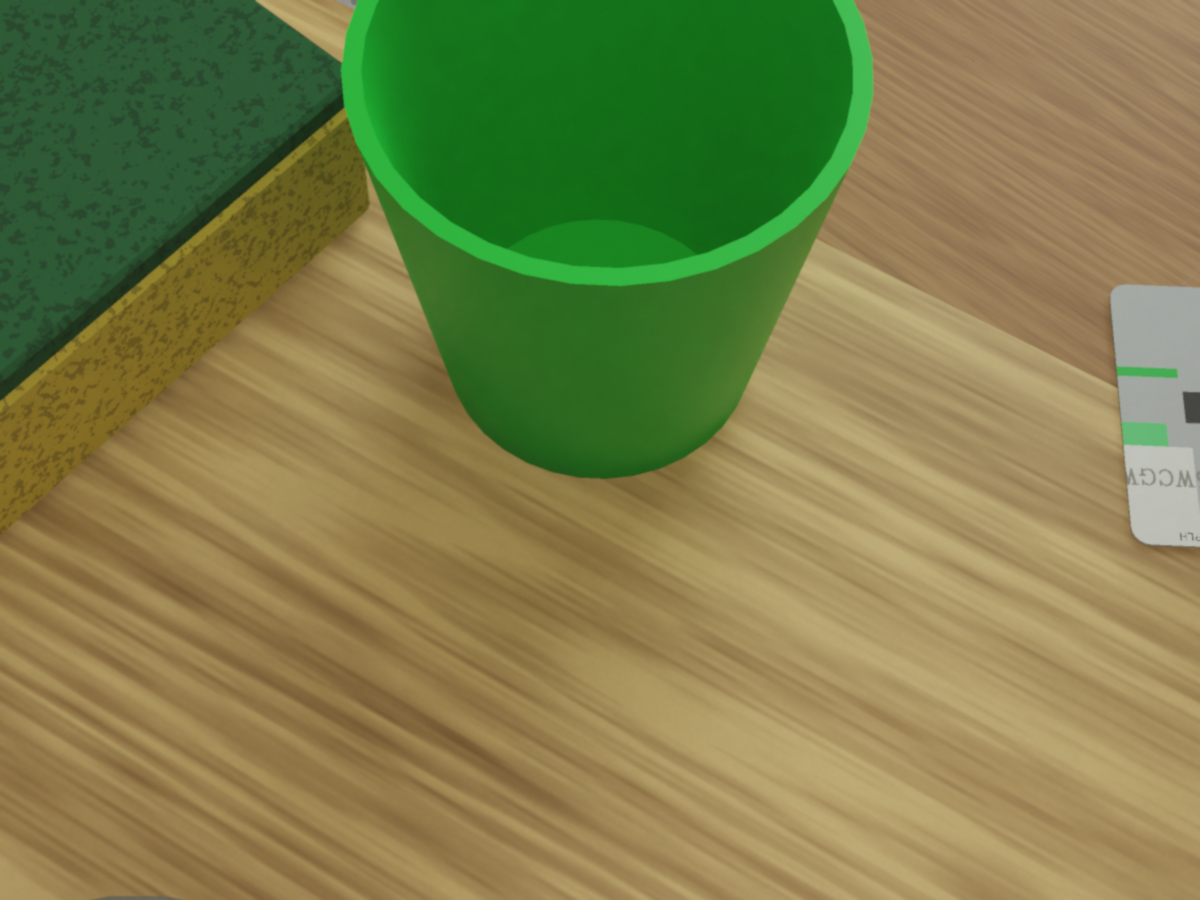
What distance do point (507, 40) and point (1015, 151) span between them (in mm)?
111

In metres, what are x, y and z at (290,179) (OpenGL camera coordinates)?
(-0.054, 0.047, -0.372)

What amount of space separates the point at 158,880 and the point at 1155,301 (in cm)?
20.5

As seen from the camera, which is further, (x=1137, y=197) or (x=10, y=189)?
(x=1137, y=197)

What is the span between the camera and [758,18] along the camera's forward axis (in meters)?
0.347

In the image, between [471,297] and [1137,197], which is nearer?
[471,297]

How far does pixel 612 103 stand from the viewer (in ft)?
1.231

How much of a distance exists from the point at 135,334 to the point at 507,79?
0.077 metres

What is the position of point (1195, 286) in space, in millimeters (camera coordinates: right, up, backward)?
(111, 30, -398)

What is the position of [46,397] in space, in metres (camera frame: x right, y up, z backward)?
(-0.091, 0.009, -0.352)

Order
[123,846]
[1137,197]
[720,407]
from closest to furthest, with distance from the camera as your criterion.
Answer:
[123,846] → [720,407] → [1137,197]

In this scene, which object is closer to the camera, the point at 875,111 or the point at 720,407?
the point at 720,407

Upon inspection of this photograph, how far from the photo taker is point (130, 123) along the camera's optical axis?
363 millimetres

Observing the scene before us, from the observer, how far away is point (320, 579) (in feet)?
1.200

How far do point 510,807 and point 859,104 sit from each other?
125 mm

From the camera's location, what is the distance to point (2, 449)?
35.1cm

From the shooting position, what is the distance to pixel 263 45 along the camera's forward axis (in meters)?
0.372

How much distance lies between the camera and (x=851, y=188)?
1.338 feet

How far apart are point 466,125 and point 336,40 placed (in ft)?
0.231

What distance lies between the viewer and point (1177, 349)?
15.36 inches

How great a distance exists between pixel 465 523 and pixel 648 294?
81 mm

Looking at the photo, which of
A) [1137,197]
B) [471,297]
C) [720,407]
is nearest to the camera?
[471,297]

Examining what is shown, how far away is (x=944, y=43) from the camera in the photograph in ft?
1.397
